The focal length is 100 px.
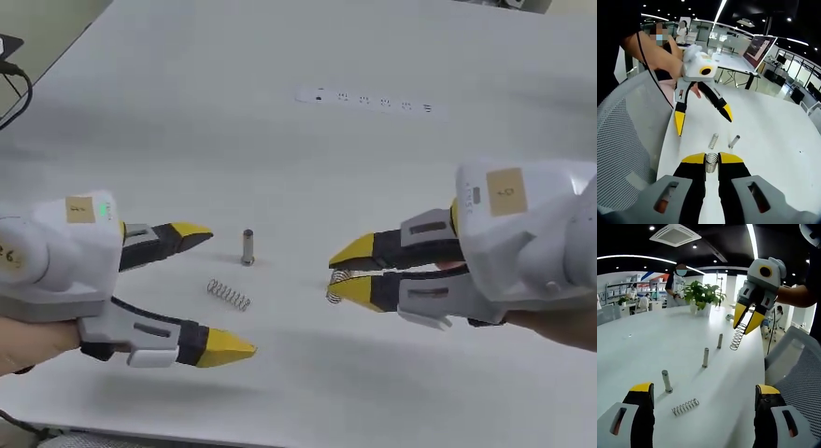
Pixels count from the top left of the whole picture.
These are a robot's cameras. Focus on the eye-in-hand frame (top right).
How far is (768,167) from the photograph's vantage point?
24.3cm

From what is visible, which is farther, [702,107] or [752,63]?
[752,63]

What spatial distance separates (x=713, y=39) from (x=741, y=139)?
525.7 centimetres

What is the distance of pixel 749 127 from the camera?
0.371 m

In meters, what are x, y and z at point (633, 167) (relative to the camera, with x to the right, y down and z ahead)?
(-0.170, 0.126, 0.145)

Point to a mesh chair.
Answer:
[612,149]

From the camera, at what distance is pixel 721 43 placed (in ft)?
13.391

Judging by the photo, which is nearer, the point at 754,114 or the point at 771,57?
the point at 754,114

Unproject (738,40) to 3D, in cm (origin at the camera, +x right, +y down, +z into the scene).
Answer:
(149.9, -358.9, 389.2)

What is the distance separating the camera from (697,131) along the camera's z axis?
12.11 inches

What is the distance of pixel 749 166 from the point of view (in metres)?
0.245

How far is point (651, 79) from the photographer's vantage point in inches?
9.65

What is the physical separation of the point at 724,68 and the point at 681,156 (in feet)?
1.424

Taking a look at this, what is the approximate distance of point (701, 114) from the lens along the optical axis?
370mm

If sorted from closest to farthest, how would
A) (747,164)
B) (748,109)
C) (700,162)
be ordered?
(700,162) < (747,164) < (748,109)

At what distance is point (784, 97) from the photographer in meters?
3.068

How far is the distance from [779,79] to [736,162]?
5355mm

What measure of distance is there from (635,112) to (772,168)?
434 millimetres
